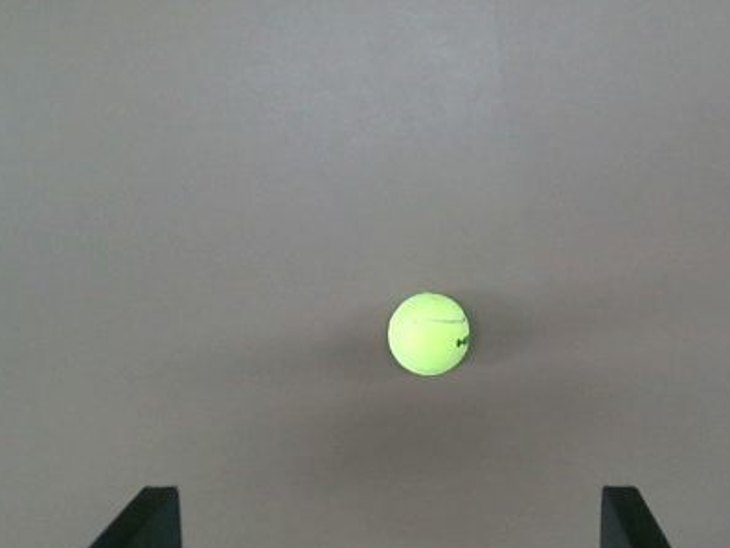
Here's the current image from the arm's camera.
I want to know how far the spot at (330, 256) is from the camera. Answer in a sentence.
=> The range from the camera to the spot at (330, 256) is 60.9 centimetres.
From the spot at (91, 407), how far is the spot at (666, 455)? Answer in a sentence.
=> In the real scene, the spot at (91, 407) and the spot at (666, 455) are separated by 50.2 centimetres, point to point.
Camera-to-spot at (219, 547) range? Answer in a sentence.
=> The camera's distance to the spot at (219, 547) comes out to 65.7 centimetres.
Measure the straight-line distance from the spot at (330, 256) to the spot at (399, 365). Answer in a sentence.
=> A string stretched from the spot at (330, 256) to the spot at (399, 365) would measure 11.0 centimetres.
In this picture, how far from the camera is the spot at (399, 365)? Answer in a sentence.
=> In this image, the depth of the spot at (399, 365) is roughly 61.8 centimetres.
